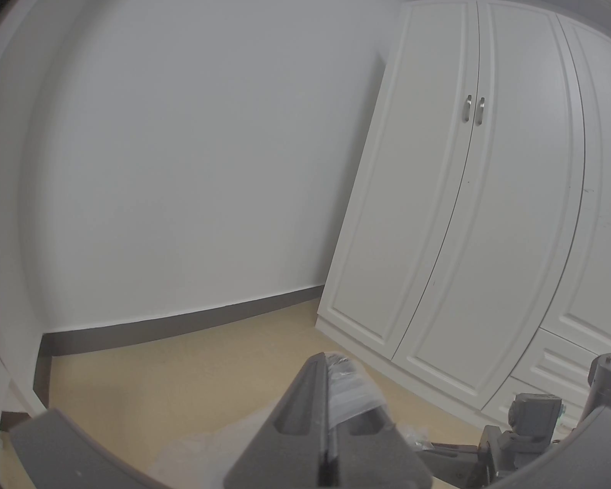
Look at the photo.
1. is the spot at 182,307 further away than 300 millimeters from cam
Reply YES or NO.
YES.
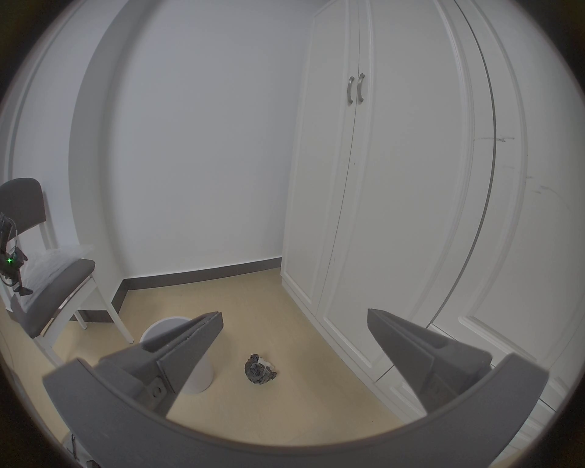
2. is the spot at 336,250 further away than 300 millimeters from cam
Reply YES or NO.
YES.
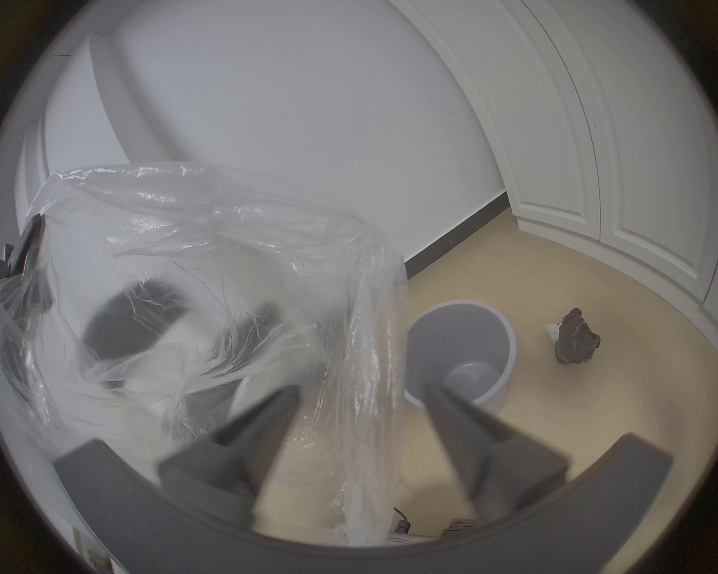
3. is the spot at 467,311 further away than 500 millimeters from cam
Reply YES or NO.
NO.
